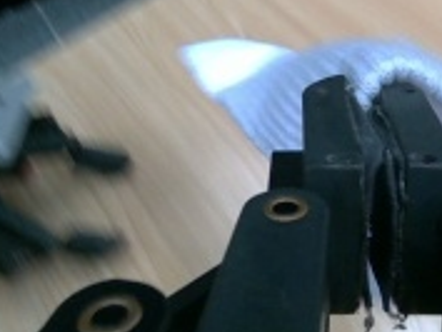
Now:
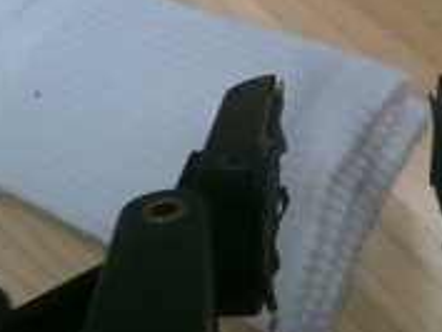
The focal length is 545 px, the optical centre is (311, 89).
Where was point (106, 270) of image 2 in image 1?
on the gripper
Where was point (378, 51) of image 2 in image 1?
out of view
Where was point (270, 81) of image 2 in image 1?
on the gripper
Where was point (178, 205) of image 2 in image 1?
on the gripper
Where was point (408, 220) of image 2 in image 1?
out of view
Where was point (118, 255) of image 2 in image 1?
on the gripper
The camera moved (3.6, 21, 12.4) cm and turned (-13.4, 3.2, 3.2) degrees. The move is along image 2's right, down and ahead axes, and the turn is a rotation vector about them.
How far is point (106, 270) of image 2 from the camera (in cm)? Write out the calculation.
Same point in image 1: it moves with the camera, so can't triangulate
Depth by eye ≈ 5.9 cm
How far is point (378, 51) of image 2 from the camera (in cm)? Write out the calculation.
Same point in image 1: out of view, so can't triangulate
Depth by eye ≈ 16.4 cm
